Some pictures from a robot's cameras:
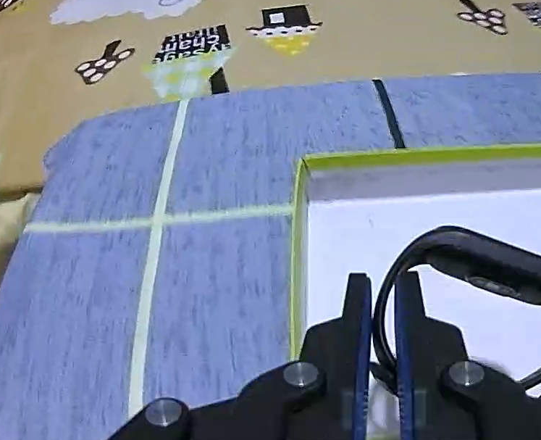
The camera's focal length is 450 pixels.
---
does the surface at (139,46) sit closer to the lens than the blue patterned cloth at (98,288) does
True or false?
False.
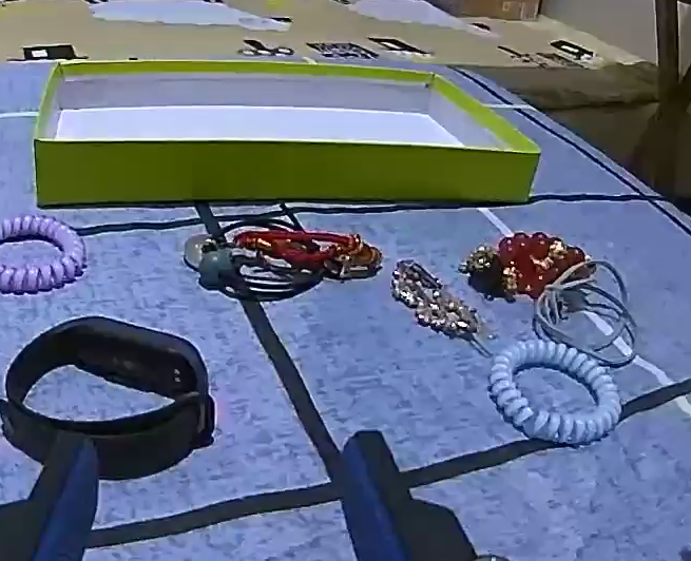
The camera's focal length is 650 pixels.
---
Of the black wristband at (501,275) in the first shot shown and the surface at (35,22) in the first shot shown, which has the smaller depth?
The black wristband at (501,275) in the first shot shown.
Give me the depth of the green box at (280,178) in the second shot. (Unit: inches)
12.6in.
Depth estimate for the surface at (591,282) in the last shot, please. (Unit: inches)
12.4in.
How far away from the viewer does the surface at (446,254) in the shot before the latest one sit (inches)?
4.7in.
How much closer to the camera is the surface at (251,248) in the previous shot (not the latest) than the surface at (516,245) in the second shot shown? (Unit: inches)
2.6in.
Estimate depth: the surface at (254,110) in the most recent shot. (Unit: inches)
17.2in.
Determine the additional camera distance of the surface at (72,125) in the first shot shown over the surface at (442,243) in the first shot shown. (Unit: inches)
13.4in.
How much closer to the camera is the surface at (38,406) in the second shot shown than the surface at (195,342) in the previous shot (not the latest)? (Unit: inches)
1.2in.
